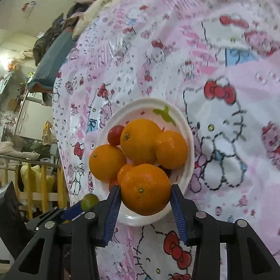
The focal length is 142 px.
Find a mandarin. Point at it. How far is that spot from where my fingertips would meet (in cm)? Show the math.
Where the fingertips would meet: at (146, 192), depth: about 12.9 cm
Mandarin: at (145, 189), depth: about 10.4 cm
Ahead = object depth - fingertip depth = 10.4 - 12.9 = -2.5 cm
Right of the fingertips: about -0.1 cm
Down from the fingertips: about -0.9 cm
Total distance = sqrt(ahead^2 + right^2 + down^2) = sqrt((-2.5)^2 + (-0.1)^2 + (-0.9)^2) = 2.7 cm
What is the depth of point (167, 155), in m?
0.151
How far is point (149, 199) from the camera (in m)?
0.104
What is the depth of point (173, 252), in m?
0.156
